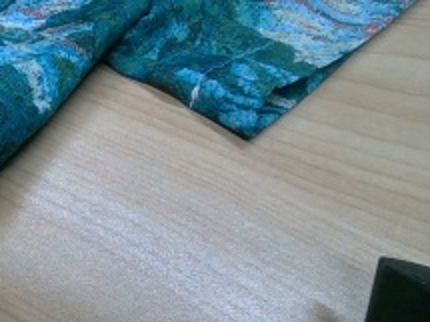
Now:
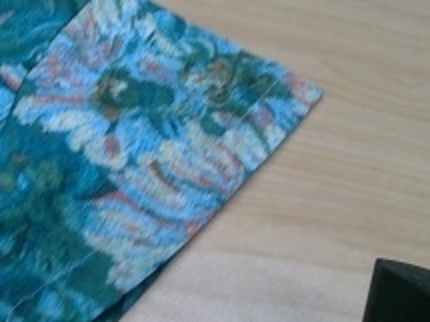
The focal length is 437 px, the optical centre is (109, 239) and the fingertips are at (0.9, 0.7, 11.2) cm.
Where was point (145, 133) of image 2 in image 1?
out of view
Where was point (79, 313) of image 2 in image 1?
[275, 77]
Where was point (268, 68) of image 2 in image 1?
out of view
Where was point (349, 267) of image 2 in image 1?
out of view
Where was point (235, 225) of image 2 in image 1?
[410, 35]
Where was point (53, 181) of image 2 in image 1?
out of view
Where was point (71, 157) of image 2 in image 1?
out of view
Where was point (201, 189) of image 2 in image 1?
[375, 1]
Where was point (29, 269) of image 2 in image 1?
[207, 52]
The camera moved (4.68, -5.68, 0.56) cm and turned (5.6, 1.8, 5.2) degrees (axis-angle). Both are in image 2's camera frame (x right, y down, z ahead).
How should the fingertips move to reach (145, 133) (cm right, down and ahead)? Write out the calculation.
In image 1: out of view, so can't triangulate
Depth ~ 16.8 cm
Right of the camera = (x - centre x) * depth / focal length = (145 - 109) * 16.8 / 437 = 1.4 cm
Down from the camera = (y - centre y) * depth / focal length = (133 - 239) * 16.8 / 437 = -4.1 cm
From the fingertips = (right, down, depth) - fingertips = (1.4, -4.1, 16.8) - (0.9, 0.7, 11.2) = (0.5, -4.8, 5.6) cm
Would closing now pinch that exact spot? no
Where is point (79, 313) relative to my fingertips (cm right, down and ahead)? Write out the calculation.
In image 1: (275, 77)
Lens distortion: small
Without the rotation = (275, 77) rotated by (-5.6, -1.8, -5.2) degrees = (242, 112)
Parallax in y = 112 - 313 = -201 px
Pixels from centre = 112 - 239 = -127 px
Depth = (focal length * move down - pixels from centre * move ahead) / parallax = (437 * (-5.68) - (-127) * 0.56) / (-201) = (-2482.16 - (-71.12)) / (-201) = -2411.04 / (-201) = 12.0 cm
Right of the camera = (x - centre x) * depth / focal length = (79 - 109) * 12.0 / 437 = -0.8 cm
Down from the camera = (y - centre y) * depth / focal length = (313 - 239) * 12.0 / 437 = 2.0 cm
From the fingertips = (right, down, depth) - fingertips = (-0.8, 2.0, 12.0) - (0.9, 0.7, 11.2) = (-1.7, 1.3, 0.8) cm
Would closing now pinch that exact spot? maybe
